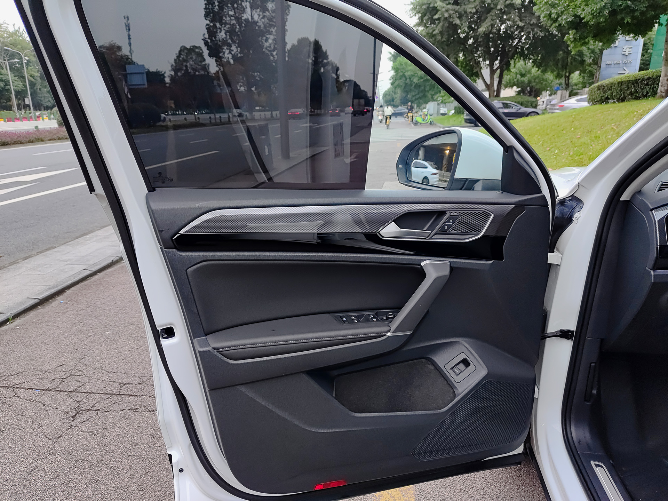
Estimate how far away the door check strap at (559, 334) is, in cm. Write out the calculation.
Endpoints: (541, 334), (574, 334)
Physical size ≈ 9.6 cm
Size in the image = 574 − 541 = 33 px
Focal length ≈ 460 px
Distance from the camera = focal length × physical size / size in the image = 460 × 9.6 / 33 = 133.8 cm
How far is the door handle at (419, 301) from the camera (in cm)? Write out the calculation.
Endpoints: (439, 261), (401, 333)
Physical size ≈ 19.4 cm
Size in the image = √((439 − 401)² + (333 − 261)²) = 81 px
Distance from the camera = focal length × physical size / size in the image = 460 × 19.4 / 81 = 110.2 cm
